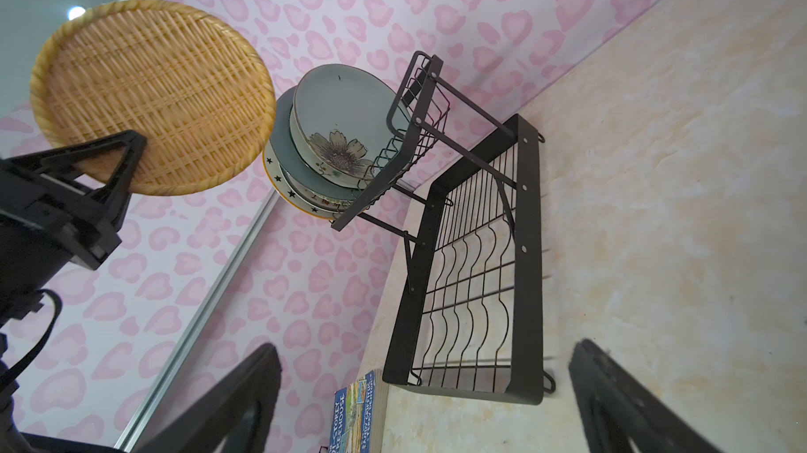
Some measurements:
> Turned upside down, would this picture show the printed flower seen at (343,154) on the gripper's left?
no
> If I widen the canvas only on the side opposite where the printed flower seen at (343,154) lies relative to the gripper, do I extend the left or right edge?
right
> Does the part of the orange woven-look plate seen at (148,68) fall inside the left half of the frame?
yes
